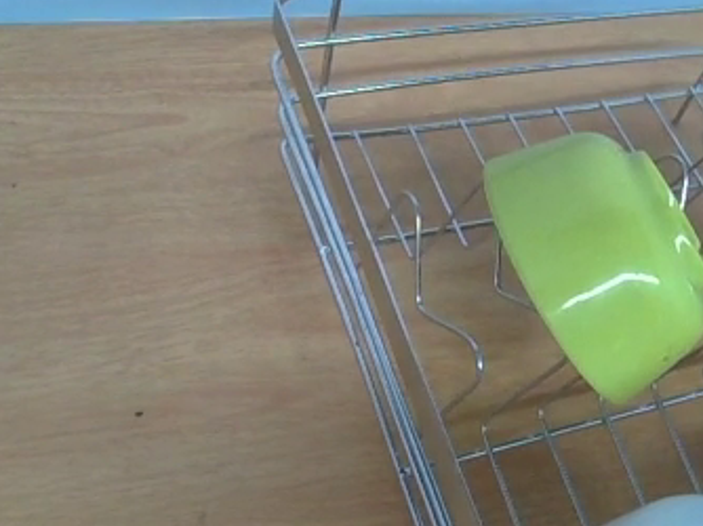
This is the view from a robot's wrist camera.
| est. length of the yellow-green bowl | 10 centimeters. |
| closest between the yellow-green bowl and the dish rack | The yellow-green bowl. |
